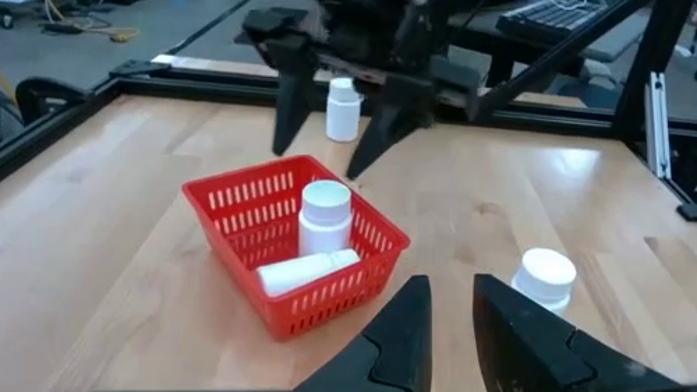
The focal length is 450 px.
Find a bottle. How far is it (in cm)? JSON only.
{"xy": [283, 275], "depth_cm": 30.1}
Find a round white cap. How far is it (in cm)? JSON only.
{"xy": [326, 193], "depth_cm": 34.0}
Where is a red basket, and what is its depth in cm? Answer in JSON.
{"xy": [246, 200], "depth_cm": 37.5}
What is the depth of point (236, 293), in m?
0.34
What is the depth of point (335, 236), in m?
0.33
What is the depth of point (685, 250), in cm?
45.6
